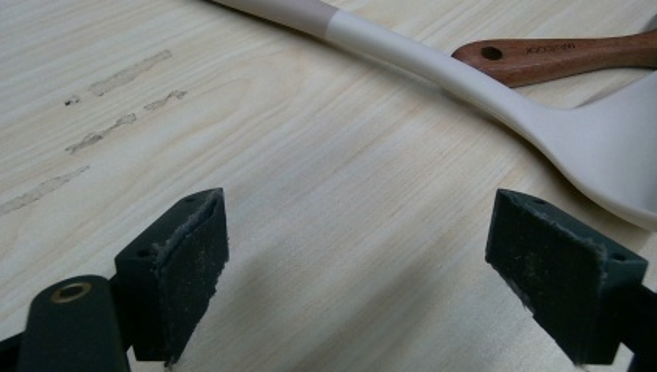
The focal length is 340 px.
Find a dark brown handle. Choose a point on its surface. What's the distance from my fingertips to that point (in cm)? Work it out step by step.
Where the fingertips would meet: at (357, 208), depth ≈ 11.4 cm
Dark brown handle: at (527, 61), depth ≈ 15.1 cm
Ahead = object depth - fingertip depth = 15.1 - 11.4 = 3.7 cm
Right of the fingertips ≈ 8.0 cm
Down from the fingertips ≈ -6.4 cm
Total distance = √(ahead² + right² + down²) = √(3.7² + 8.0² + (-6.4)²) = 10.9 cm
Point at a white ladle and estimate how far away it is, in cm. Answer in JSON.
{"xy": [595, 138], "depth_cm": 14.5}
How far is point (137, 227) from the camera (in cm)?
12.2
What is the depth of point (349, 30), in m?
0.150
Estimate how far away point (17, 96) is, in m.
0.144
